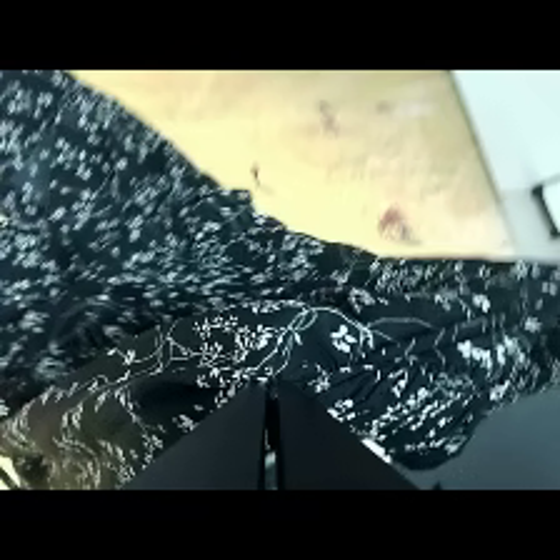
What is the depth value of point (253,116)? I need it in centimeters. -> 77.8 centimeters.
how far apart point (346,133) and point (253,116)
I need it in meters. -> 0.166 meters.
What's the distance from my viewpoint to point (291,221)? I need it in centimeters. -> 75.7 centimeters.
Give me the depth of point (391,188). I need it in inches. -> 35.3 inches.
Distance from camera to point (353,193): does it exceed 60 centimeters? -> Yes.
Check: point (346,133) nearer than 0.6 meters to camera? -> No.
